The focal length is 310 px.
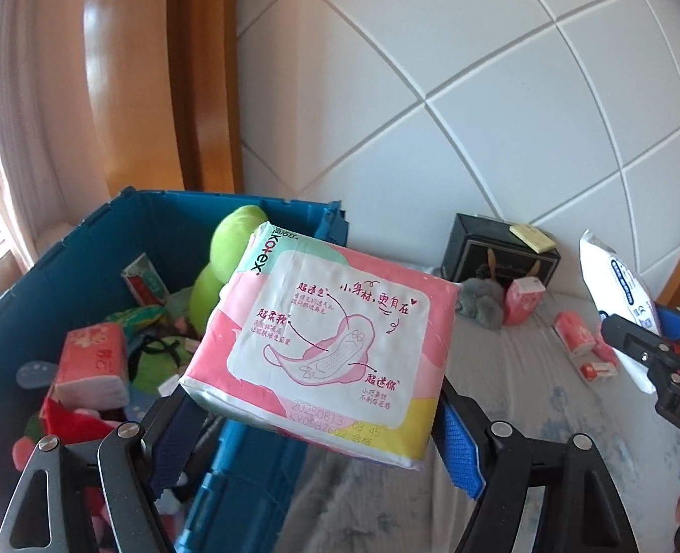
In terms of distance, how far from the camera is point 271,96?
64.4 centimetres

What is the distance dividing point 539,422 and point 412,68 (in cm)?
78.9

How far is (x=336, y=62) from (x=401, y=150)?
0.849ft

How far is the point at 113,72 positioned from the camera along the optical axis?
0.47m

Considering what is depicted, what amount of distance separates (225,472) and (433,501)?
38.9cm

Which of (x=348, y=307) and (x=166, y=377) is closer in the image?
(x=348, y=307)

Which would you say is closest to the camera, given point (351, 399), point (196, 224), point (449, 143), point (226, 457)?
point (351, 399)

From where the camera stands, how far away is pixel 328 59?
573mm

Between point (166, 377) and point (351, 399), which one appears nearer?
point (351, 399)

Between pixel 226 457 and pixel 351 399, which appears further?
pixel 226 457

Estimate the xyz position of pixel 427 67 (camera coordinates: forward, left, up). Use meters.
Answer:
(0.550, -0.202, 0.458)

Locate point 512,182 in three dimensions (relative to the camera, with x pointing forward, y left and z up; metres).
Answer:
(0.671, -0.441, 0.236)

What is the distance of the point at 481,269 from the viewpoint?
2.266 ft

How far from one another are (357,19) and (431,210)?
506 millimetres

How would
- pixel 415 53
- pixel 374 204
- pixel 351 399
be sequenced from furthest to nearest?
pixel 374 204 → pixel 415 53 → pixel 351 399

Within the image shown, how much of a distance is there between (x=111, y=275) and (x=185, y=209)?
0.583 feet

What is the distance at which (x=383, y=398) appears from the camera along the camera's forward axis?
83mm

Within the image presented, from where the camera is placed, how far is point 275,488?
0.20m

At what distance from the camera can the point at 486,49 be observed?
488mm

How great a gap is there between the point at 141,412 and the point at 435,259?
0.79 m

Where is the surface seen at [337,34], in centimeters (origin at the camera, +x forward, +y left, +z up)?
(53.0, -0.7, 53.5)

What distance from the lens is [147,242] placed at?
0.50 m

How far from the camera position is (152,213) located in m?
0.48
